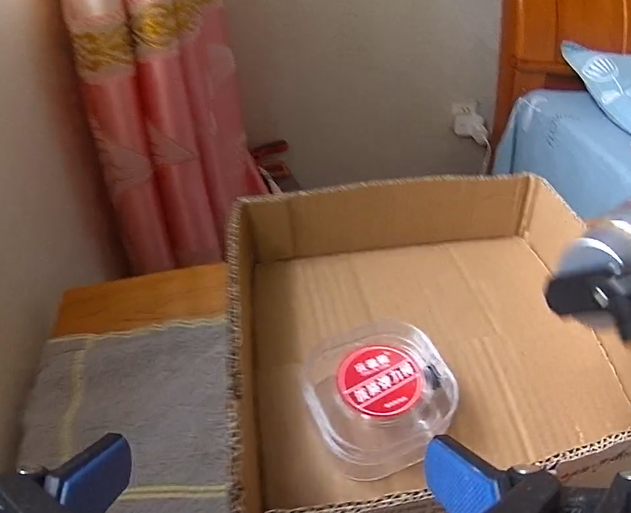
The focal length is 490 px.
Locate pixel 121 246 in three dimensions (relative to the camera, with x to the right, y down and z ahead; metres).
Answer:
(-0.284, -0.019, 0.687)

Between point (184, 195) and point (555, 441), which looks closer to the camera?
point (555, 441)

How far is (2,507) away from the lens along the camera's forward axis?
0.235 ft

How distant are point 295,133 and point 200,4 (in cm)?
55.1

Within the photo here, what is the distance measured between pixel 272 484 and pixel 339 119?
1188 mm

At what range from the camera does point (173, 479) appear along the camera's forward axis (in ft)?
0.829

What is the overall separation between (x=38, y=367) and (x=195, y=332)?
0.145 meters

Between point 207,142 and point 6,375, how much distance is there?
441mm

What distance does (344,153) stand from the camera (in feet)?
4.519

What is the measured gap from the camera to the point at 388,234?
1.314 ft

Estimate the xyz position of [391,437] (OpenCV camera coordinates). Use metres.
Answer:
(0.038, 0.086, 0.224)

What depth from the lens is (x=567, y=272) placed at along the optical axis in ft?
0.587

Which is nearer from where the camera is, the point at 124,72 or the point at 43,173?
the point at 43,173

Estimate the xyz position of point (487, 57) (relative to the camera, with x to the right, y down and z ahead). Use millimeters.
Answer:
(490, -573, 1263)

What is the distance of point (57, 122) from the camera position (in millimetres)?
490

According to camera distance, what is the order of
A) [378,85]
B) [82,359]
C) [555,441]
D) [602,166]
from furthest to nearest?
[378,85]
[602,166]
[82,359]
[555,441]

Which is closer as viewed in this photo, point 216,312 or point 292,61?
point 216,312

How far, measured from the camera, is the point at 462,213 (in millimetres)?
398

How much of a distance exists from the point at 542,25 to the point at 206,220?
38.41 inches

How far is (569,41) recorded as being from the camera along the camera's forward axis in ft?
3.501

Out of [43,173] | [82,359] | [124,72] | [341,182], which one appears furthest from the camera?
[341,182]

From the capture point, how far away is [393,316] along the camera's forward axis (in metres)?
0.343

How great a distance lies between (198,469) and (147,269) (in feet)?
1.407
